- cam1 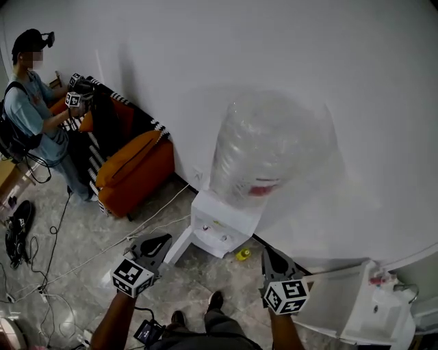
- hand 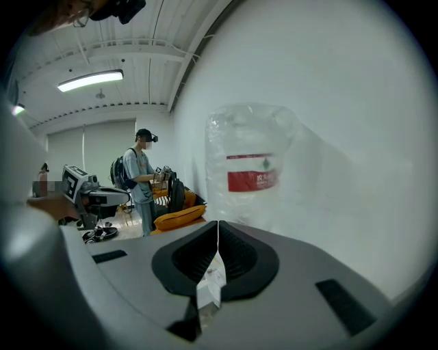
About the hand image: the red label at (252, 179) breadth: 5.2 cm
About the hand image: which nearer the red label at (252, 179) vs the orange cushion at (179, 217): The red label
